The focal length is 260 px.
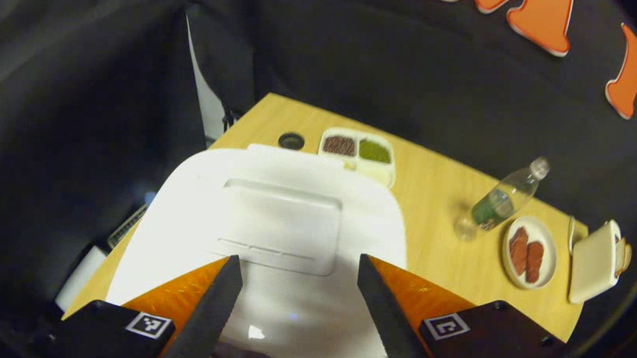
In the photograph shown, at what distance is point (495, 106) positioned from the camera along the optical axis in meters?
0.398

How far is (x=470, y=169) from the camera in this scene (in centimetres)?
54.4

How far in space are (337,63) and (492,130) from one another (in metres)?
0.397

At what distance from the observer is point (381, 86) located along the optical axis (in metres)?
0.521

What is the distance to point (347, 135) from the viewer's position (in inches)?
22.24

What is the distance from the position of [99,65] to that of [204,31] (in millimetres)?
375

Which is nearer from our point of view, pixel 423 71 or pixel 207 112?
pixel 423 71

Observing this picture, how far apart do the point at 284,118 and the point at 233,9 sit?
43.5cm

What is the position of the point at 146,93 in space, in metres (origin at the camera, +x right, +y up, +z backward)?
(-0.543, 0.303, -0.616)

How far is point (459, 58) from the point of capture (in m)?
0.369

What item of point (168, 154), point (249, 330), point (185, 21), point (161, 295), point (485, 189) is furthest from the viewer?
point (168, 154)

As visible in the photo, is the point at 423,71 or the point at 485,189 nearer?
the point at 423,71

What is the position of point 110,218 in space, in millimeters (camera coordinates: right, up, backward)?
(-760, -182, -684)

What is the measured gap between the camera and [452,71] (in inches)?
15.69

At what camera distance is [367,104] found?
0.581m

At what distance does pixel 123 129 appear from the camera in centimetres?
59.0

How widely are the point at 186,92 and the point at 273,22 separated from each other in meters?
0.488
